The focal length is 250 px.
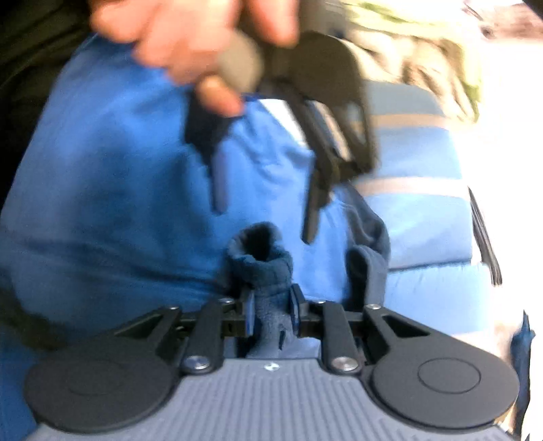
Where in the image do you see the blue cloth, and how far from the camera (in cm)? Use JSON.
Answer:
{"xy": [102, 170], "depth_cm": 14.6}

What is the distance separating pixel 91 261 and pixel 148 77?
162 millimetres

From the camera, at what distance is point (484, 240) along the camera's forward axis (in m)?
0.501

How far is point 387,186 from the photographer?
55.8 centimetres

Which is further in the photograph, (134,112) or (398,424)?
(134,112)

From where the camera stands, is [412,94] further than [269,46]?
Yes

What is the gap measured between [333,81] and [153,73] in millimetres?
175

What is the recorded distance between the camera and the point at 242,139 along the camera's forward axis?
0.879 feet

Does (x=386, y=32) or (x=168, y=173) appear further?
(x=386, y=32)

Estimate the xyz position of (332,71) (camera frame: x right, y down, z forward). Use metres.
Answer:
(0.027, -0.071, 0.095)

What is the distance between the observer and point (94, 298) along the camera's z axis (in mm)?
129

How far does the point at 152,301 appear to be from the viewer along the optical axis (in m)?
0.162

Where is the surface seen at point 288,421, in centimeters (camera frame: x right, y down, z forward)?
(0.3, 3.7, 3.9)

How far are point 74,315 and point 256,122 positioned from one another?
27.7 centimetres

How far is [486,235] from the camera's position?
505mm

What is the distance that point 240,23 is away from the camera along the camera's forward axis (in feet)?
0.329

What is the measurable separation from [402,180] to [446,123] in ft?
0.881

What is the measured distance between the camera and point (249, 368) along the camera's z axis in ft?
0.182
